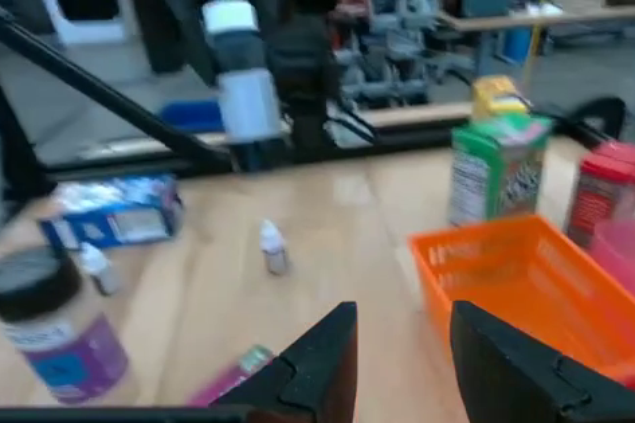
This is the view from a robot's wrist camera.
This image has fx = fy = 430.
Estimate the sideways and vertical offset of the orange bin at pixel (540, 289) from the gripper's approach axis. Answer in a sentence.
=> The alignment correction needed for the orange bin at pixel (540, 289) in gripper coordinates is 13.3 centimetres to the right and 10.0 centimetres down.
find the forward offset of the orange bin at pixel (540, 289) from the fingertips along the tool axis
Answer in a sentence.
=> The forward offset of the orange bin at pixel (540, 289) from the gripper's fingertips along the tool axis is 21.6 centimetres.
